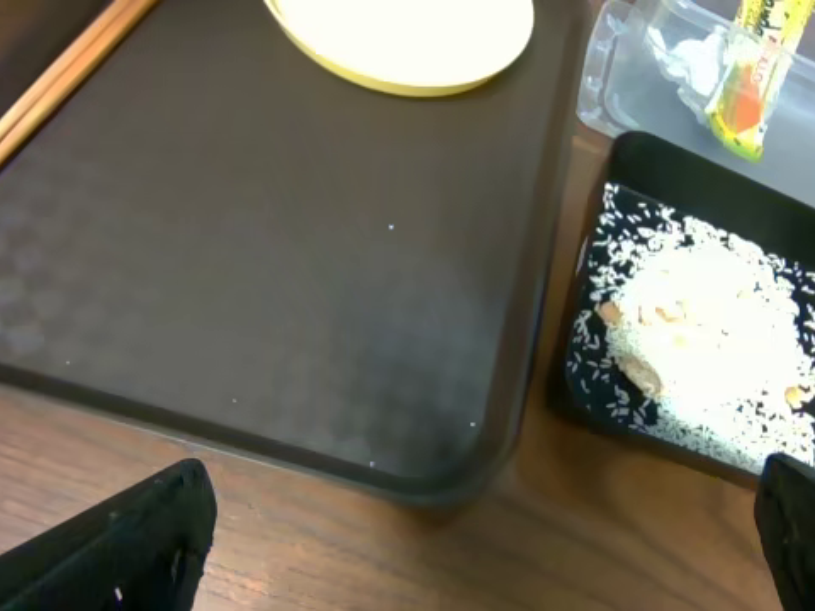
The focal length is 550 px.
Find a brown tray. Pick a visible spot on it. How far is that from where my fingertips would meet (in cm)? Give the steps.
Where the fingertips would meet: pixel (472, 504), depth ≈ 9.5 cm
Brown tray: pixel (275, 306), depth ≈ 27.4 cm
Forward = object depth − fingertip depth = 27.4 − 9.5 = 17.9 cm
Right of the fingertips ≈ -9.8 cm
Down from the fingertips ≈ -3.3 cm
Total distance = √(forward² + right² + down²) = √(17.9² + (-9.8)² + (-3.3)²) = 20.7 cm
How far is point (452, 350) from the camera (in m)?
0.289
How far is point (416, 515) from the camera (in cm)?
25.4
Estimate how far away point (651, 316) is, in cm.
32.9
